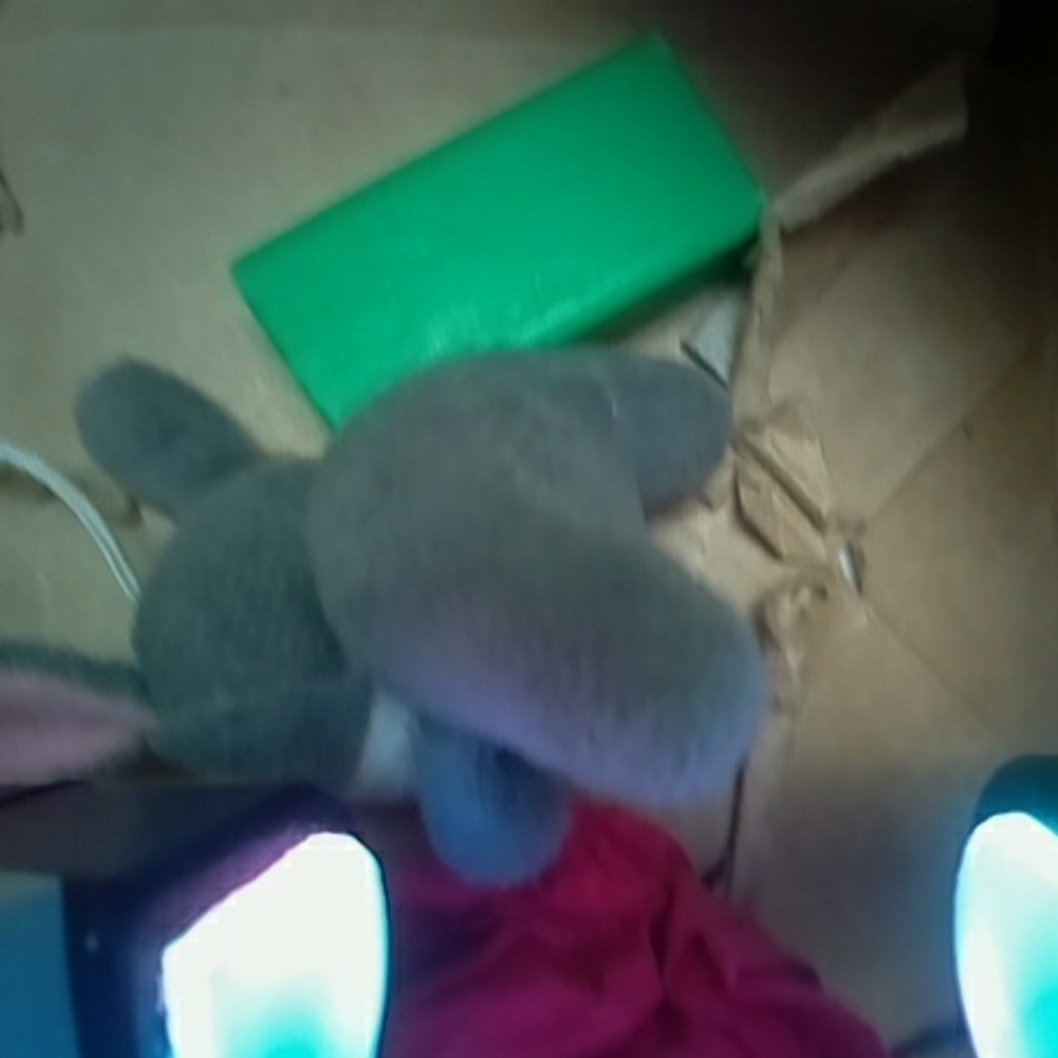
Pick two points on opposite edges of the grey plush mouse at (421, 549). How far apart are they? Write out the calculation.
Actual size ≈ 4.2 cm
Edges: (416, 378), (430, 839)
Apparent size = √((430 − 416)² + (839 − 378)²) = 461 px
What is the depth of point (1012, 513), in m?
0.113
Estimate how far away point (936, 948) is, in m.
0.110
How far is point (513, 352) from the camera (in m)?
0.077
